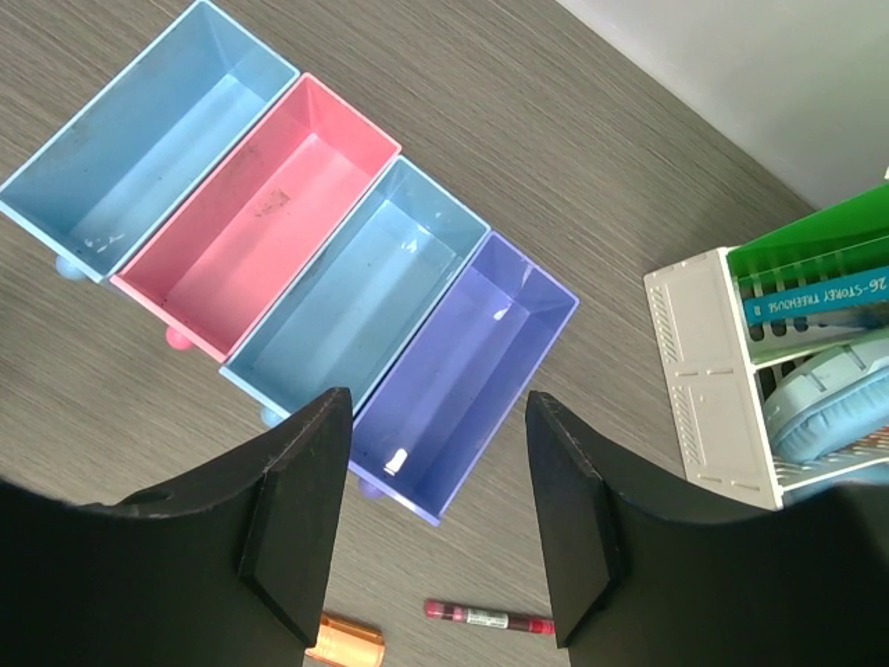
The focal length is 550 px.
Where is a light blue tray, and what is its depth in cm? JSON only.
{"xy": [113, 174], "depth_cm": 35.1}
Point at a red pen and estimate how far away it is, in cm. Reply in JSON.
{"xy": [436, 610], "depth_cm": 37.5}
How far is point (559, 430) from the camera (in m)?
0.108
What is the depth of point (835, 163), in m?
0.454
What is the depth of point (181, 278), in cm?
36.2
